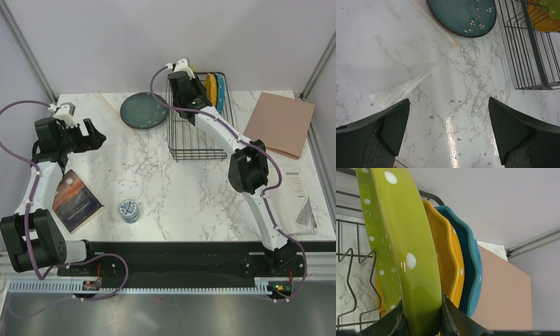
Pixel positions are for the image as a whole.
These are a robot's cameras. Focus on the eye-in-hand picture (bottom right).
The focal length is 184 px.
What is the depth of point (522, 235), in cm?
53.5
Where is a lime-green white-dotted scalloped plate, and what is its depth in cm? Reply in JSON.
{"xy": [396, 242], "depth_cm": 8.8}
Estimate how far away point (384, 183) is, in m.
0.089
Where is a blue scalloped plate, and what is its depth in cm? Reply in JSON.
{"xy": [471, 265], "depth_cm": 19.2}
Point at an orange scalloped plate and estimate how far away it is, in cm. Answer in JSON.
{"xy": [445, 256], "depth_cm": 18.1}
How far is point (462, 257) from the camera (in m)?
0.199
